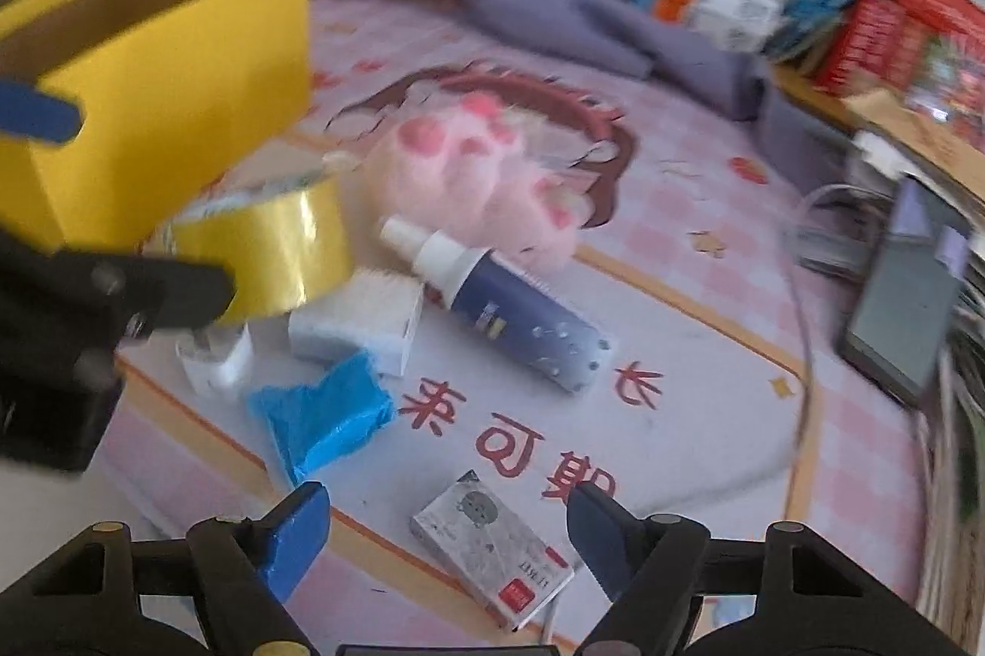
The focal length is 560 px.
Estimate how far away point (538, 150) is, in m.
0.371
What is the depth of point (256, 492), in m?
0.208
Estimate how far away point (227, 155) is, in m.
0.327
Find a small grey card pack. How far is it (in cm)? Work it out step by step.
Location: (495, 547)
Edge pixels: (460, 581), (522, 519)
Apparent size = sqrt((522 - 460)^2 + (581 - 519)^2) = 88 px
Physical size: about 3.1 cm
Distance from the camera = focal length * physical size / apparent size = 560 * 3.1 / 88 = 19.7 cm
